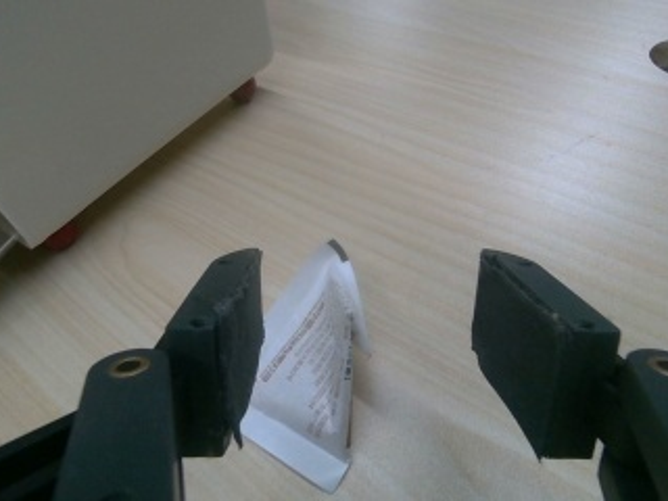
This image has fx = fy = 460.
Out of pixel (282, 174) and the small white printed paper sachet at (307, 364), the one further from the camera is pixel (282, 174).
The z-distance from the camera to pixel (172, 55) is 0.19 m.
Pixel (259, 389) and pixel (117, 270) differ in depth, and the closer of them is pixel (259, 389).
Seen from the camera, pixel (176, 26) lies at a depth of 0.18 m.
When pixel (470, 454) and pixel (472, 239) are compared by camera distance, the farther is pixel (472, 239).
